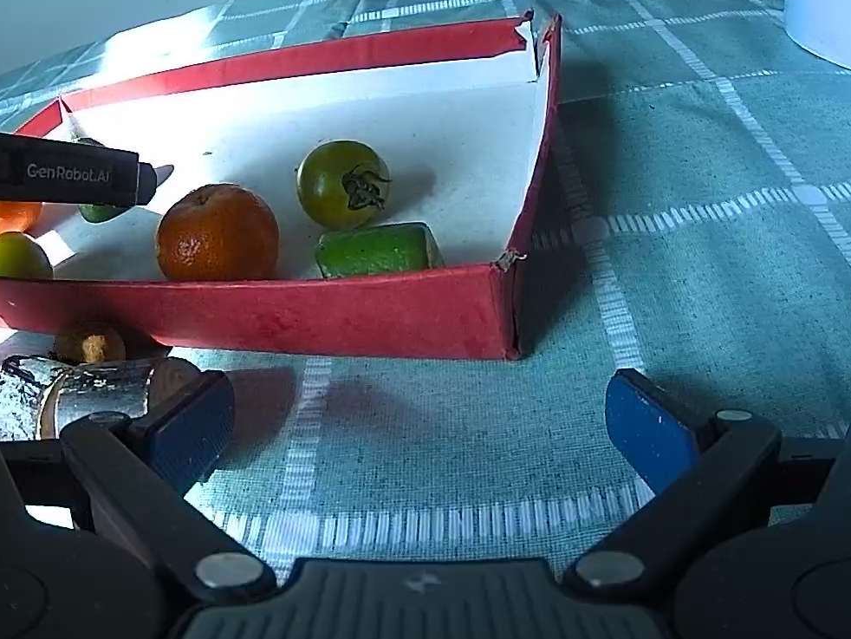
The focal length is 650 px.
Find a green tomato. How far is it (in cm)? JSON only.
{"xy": [342, 182], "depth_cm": 22.8}
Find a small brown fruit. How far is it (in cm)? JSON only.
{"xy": [91, 342], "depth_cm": 19.0}
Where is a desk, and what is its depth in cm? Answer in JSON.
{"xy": [730, 185], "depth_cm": 22.7}
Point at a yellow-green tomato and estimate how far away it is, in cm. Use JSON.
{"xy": [9, 255], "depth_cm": 22.7}
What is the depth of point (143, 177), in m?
0.194
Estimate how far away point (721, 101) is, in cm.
28.3
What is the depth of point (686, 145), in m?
0.256
